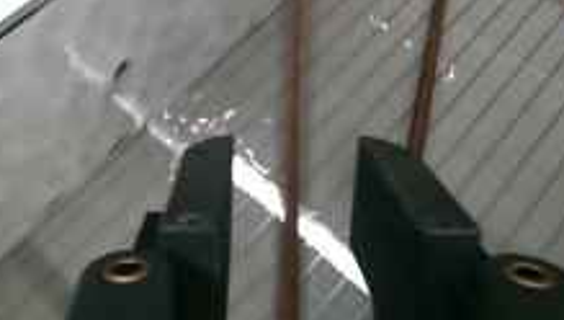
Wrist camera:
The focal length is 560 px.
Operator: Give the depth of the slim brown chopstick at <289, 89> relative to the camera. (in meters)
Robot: 0.210
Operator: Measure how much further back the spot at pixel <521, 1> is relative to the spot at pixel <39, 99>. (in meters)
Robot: 0.071
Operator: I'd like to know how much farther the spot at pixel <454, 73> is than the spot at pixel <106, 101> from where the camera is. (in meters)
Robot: 0.031
